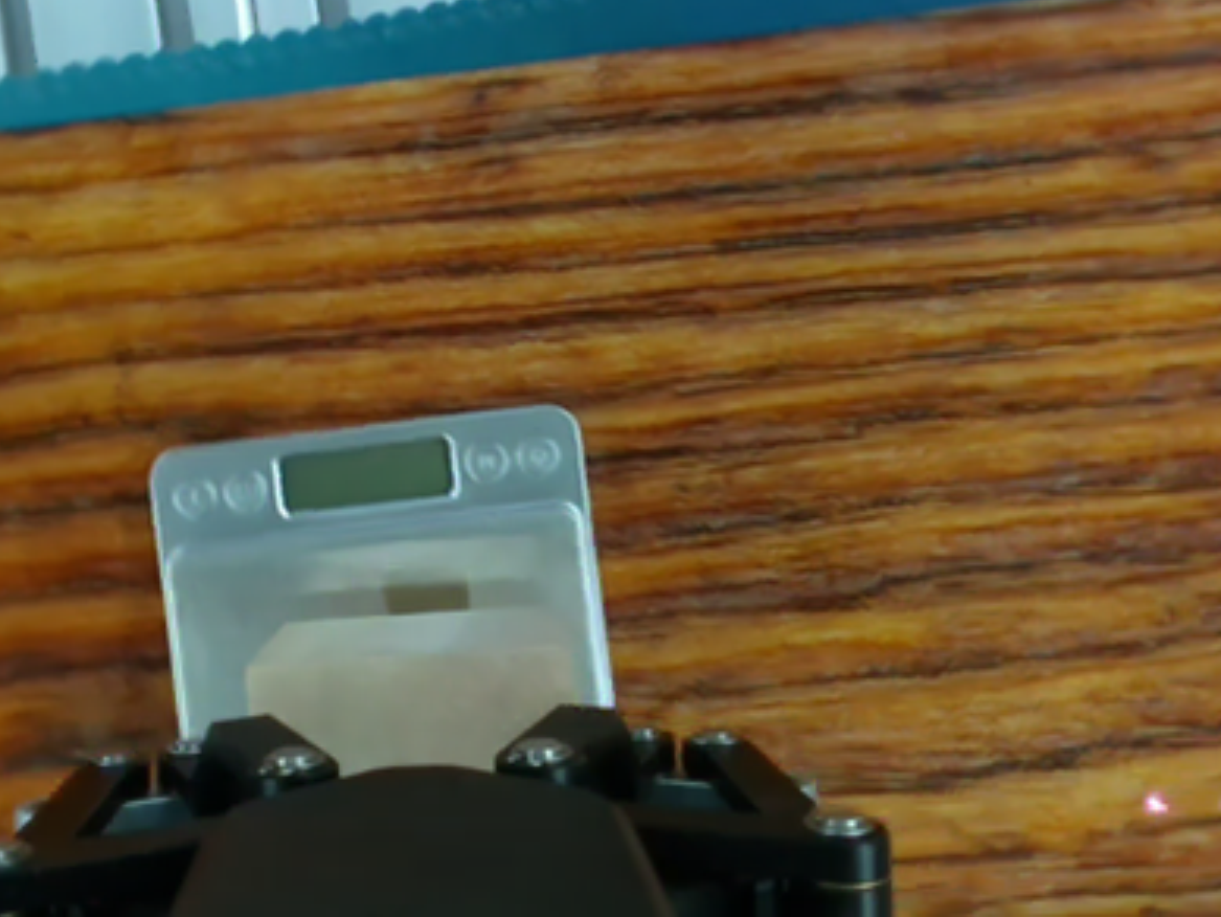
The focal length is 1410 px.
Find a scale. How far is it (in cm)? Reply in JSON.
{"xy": [365, 478], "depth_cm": 34.3}
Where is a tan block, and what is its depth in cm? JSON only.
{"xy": [400, 686], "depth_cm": 34.3}
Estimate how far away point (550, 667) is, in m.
0.34
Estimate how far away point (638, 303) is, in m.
0.35
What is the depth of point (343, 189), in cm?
35.3
